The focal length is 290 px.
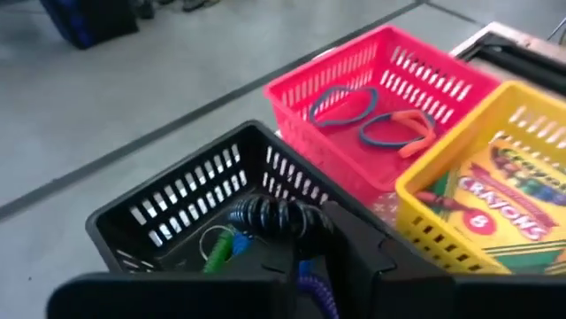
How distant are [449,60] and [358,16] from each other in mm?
2656

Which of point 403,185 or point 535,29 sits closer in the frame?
point 403,185

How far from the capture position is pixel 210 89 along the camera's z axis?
1842 millimetres

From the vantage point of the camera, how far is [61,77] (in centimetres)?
190.7

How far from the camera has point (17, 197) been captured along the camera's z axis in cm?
131.6

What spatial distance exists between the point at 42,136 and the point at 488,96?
201.9 cm

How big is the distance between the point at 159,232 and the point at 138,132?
1.605m

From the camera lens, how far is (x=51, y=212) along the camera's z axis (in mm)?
1253

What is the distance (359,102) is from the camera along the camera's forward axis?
0.280 metres

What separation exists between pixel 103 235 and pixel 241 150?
0.094 metres

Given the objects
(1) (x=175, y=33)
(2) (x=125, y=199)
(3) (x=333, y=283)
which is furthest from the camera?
(1) (x=175, y=33)

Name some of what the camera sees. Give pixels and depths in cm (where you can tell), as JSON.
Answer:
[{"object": "black basket", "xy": [177, 191], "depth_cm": 17.6}, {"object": "black coiled ring", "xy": [269, 215]}, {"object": "yellow basket", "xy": [434, 221], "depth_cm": 14.7}, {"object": "crayon box", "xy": [500, 199], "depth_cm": 17.7}]

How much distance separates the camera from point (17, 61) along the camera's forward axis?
6.567ft

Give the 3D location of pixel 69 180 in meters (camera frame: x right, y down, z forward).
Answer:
(-1.043, 0.087, 1.366)

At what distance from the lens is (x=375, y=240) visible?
7.3cm

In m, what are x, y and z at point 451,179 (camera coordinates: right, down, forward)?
(0.111, 0.011, 0.190)

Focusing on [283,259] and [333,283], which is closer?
[283,259]

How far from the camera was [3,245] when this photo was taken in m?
1.156
